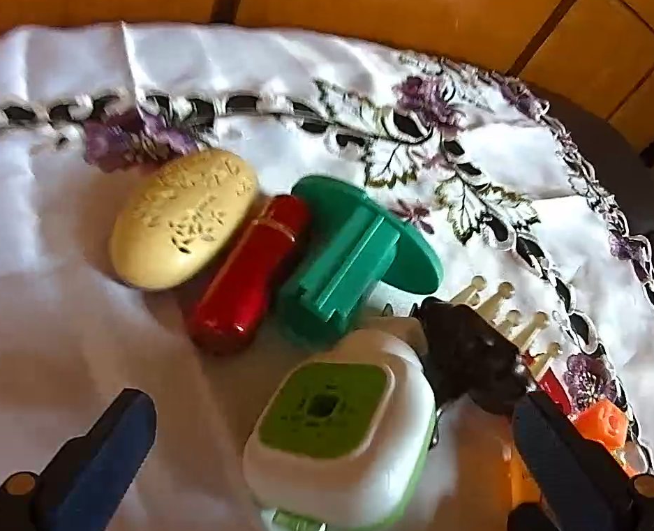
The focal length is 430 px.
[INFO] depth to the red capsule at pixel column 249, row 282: 6 inches.
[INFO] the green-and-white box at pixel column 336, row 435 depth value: 4 inches.
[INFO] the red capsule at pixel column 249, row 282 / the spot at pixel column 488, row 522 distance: 6 inches.
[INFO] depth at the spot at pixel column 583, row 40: 18 inches.
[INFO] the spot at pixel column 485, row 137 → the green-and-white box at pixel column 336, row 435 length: 11 inches.
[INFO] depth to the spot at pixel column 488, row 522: 6 inches.
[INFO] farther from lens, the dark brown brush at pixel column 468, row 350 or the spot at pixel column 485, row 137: The spot at pixel column 485, row 137.
